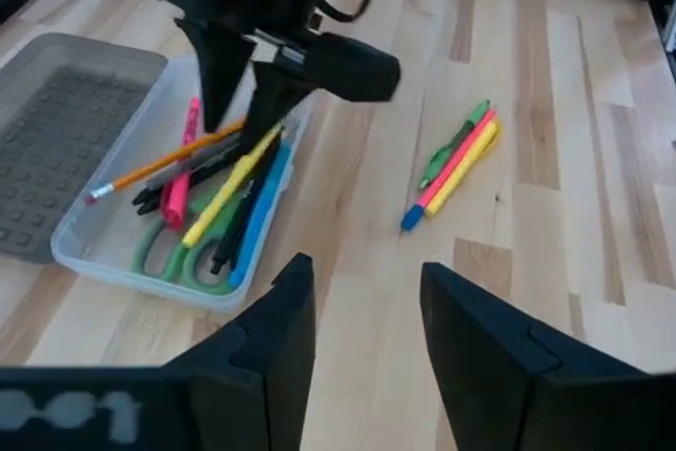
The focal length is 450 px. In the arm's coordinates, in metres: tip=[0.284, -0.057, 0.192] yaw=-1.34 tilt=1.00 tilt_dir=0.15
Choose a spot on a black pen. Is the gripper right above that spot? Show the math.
Black pen: pixel (228, 244)
Spot straight below the gripper: (311, 438)
Offset right in the picture ≈ -0.064 m
Offset up in the picture ≈ 0.119 m
Picture right, in the arm's axes = (cos(yaw), sin(yaw)) = (cos(-1.34), sin(-1.34)) = (0.229, -0.973)
Picture up, in the arm's axes = (-sin(yaw), cos(yaw)) = (0.973, 0.229)
Move = offset right · picture right + offset up · picture up = -0.064 · (0.229, -0.973) + 0.119 · (0.973, 0.229) = (0.101, 0.090) m
Target = tip + move = (0.284, -0.057) + (0.101, 0.090) = (0.385, 0.033) m
Length of the move = √(0.101² + 0.090²) = 0.135 m
Lined up (within 0.02 m)? 0.135 ≥ 0.02, so no
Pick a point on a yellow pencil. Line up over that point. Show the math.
Yellow pencil: pixel (484, 141)
Spot straight below the gripper: (311, 438)
Offset right in the picture ≈ 0.151 m
Offset up in the picture ≈ 0.245 m
Picture right, in the arm's axes = (cos(yaw), sin(yaw)) = (cos(-1.34), sin(-1.34)) = (0.229, -0.973)
Picture up, in the arm's axes = (-sin(yaw), cos(yaw)) = (0.973, 0.229)
Move = offset right · picture right + offset up · picture up = 0.151 · (0.229, -0.973) + 0.245 · (0.973, 0.229) = (0.273, -0.091) m
Target = tip + move = (0.284, -0.057) + (0.273, -0.091) = (0.557, -0.148) m
Length of the move = √(0.273² + (-0.091)²) = 0.288 m
Already lined up (within 0.02 m)? 0.288 ≥ 0.02, so no
